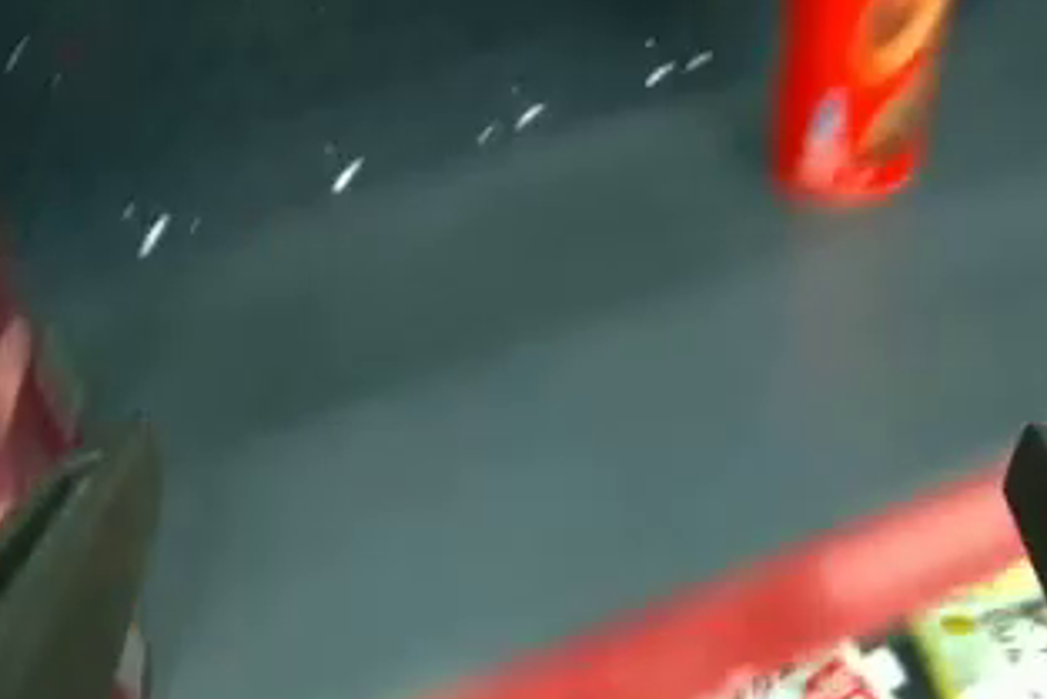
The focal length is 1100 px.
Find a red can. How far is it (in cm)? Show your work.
Location: (841, 35)
Edge pixels: (787, 34), (936, 48)
Size in pixels = sqrt((936 - 787)**2 + (48 - 34)**2) = 150 px
True size ~ 6.0 cm
Distance = focal length * true size / size in pixels = 1100 * 6.0 / 150 = 44.0 cm
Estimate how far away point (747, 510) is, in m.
0.366
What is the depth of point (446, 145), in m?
0.538
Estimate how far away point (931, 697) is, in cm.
75.9
